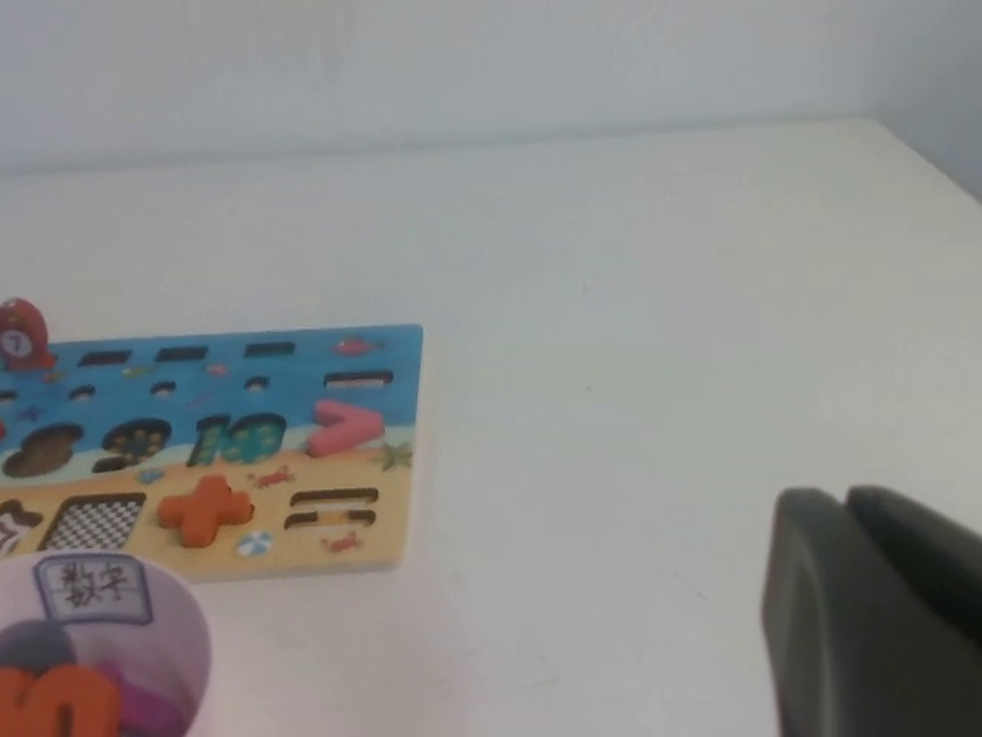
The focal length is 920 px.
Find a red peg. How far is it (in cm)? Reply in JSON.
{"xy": [25, 326], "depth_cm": 46.4}
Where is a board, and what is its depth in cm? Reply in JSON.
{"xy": [247, 453], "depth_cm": 40.0}
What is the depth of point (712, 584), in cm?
32.6
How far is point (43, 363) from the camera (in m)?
0.474
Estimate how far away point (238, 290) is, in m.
0.547
